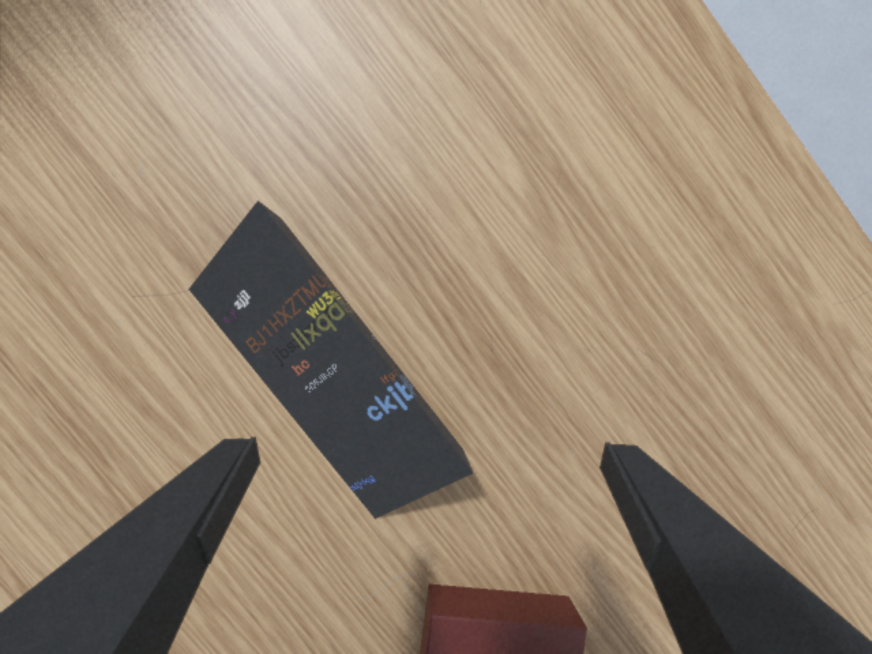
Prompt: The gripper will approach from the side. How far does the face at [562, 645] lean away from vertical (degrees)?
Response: about 90 degrees

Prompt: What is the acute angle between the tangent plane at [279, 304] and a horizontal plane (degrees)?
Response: about 32 degrees

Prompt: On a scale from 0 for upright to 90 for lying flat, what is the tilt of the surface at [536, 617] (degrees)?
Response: about 2 degrees

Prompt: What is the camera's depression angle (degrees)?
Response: about 86 degrees

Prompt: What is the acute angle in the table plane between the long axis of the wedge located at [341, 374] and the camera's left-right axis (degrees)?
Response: about 52 degrees

